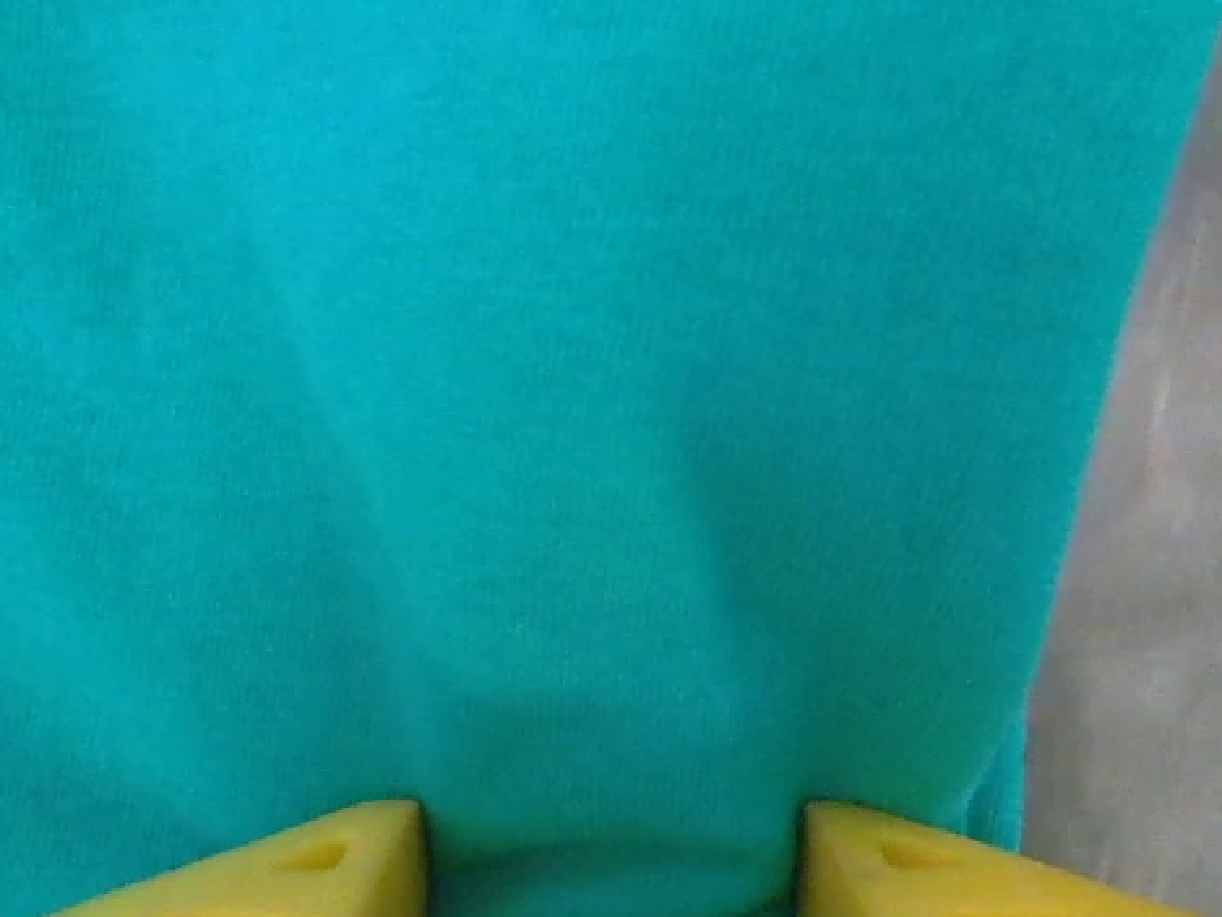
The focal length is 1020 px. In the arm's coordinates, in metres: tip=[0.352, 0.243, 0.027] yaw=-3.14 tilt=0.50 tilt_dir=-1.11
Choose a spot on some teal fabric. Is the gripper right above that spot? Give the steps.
Teal fabric: at (472, 332)
Going straight down, the gripper lands at: (616, 851)
Gap right in the image ~ -0.010 m
Gap up in the image ~ 0.047 m
Image right, in the arm's axes = (cos(yaw), sin(yaw)) = (cos(-3.14), sin(-3.14)) = (-1.000, -0.002)
Image up, in the arm's axes = (-sin(yaw), cos(yaw)) = (0.002, -1.000)
Move = gap right * image right + gap up * image up = -0.010 * (-1.000, -0.002) + 0.047 * (0.002, -1.000) = (0.010, -0.047) m
Target = tip + move = (0.352, 0.243) + (0.010, -0.047) = (0.362, 0.196) m
Distance to move = sqrt(0.010**2 + (-0.047)**2) = 0.048 m
Lined up (within 0.02 m)? 0.048 >= 0.02, so no
